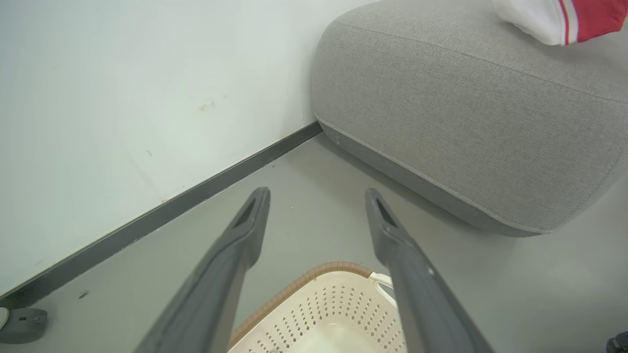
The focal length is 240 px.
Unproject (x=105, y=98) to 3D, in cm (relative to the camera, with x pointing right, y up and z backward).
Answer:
(-31.3, 13.2, -33.8)

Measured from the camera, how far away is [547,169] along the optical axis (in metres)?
0.307

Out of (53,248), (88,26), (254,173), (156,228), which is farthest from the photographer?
(254,173)

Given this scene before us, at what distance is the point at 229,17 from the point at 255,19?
53 mm

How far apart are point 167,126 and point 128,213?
0.190m

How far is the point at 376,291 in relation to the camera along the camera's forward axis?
0.958 feet

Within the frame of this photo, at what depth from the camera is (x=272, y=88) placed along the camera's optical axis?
0.544 m

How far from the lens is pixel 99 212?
1.342ft

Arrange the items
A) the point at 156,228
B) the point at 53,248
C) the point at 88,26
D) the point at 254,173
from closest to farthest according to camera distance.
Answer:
1. the point at 88,26
2. the point at 53,248
3. the point at 156,228
4. the point at 254,173

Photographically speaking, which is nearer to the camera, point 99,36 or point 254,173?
point 99,36

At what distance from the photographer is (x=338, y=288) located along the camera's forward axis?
12.71 inches

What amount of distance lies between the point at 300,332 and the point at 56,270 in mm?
451

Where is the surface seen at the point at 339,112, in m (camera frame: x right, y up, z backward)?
(0.053, 0.165, -0.524)

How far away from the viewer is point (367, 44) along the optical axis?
0.417m

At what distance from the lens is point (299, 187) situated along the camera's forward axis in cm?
59.7

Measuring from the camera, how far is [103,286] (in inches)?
16.37

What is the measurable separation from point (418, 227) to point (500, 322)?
0.696 ft

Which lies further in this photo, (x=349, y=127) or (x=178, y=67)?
(x=349, y=127)

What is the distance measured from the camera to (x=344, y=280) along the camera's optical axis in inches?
12.16

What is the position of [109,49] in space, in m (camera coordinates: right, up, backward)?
(-0.287, 0.192, -0.312)

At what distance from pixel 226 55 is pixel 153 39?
121 millimetres

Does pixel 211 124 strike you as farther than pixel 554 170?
Yes

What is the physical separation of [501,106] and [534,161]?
88 mm
